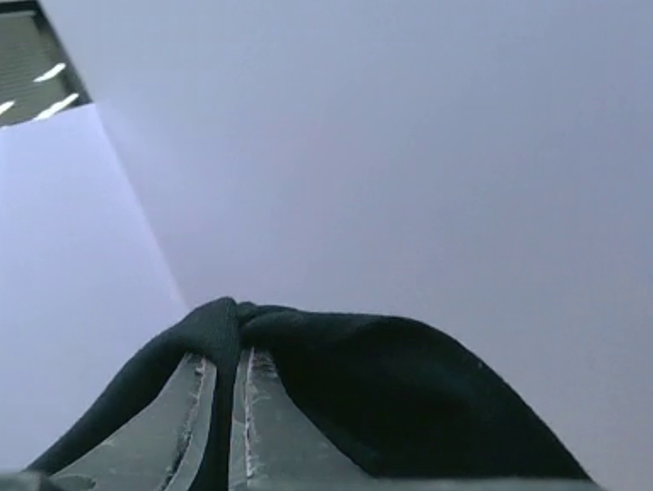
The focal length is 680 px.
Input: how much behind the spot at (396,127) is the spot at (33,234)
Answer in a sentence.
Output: The extra depth of the spot at (33,234) over the spot at (396,127) is 6.5 inches.
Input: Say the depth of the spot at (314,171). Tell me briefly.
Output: The depth of the spot at (314,171) is 37.4 inches.
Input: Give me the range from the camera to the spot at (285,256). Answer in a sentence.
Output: From where the picture was taken, the spot at (285,256) is about 40.5 inches away.
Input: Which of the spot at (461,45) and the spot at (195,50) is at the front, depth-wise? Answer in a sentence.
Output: When the spot at (461,45) and the spot at (195,50) are compared by distance to the camera, the closer is the spot at (461,45).
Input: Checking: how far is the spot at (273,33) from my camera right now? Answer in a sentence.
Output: The distance from the camera to the spot at (273,33) comes out to 35.6 inches.
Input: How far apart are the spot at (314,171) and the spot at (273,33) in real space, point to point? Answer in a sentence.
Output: The real-world distance between the spot at (314,171) and the spot at (273,33) is approximately 7.6 inches.
